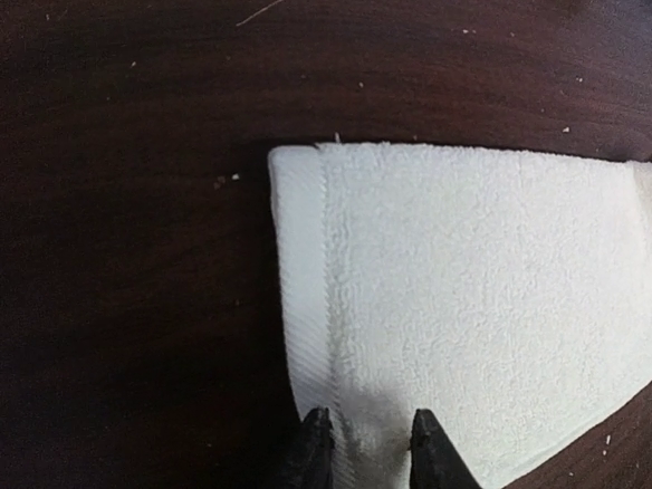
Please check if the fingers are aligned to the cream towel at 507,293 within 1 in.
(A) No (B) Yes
A
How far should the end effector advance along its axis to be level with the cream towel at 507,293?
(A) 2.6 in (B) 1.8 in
B
